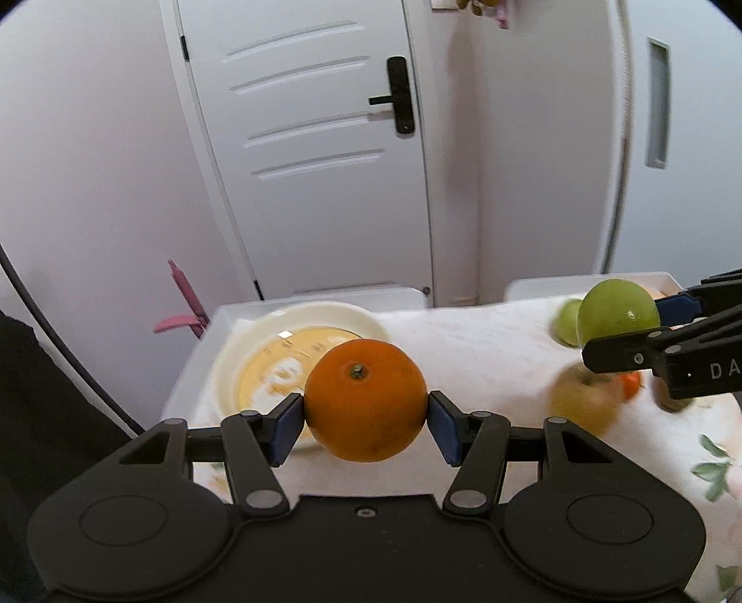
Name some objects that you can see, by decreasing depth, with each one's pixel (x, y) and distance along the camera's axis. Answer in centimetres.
- white door: [323, 190], 118.9 cm
- black door handle: [400, 98], 94.8 cm
- pink plastic object: [198, 322], 58.3 cm
- white plate: [229, 365], 37.1 cm
- red tomato: [631, 381], 26.3 cm

